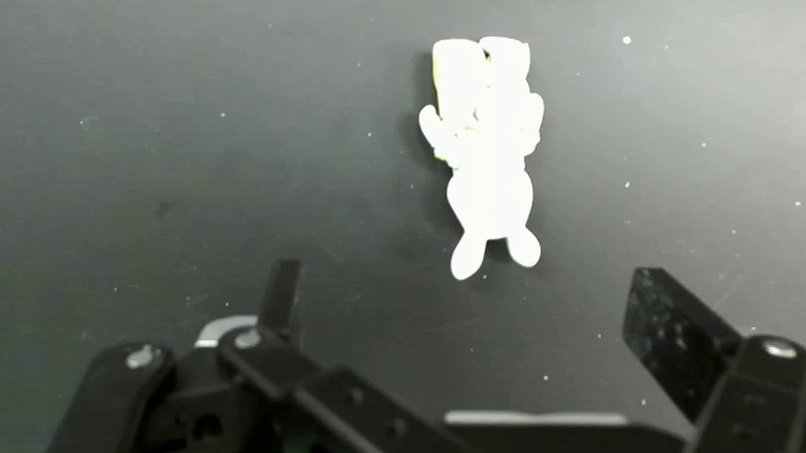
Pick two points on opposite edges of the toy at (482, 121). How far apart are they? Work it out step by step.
Actual span: about 9.6 cm
Opposite edges: (467, 40), (509, 255)
Span in pixels = sqrt((509 - 467)^2 + (255 - 40)^2) = 219 px
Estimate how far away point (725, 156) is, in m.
0.255
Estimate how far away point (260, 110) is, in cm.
26.7
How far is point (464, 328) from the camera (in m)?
0.280
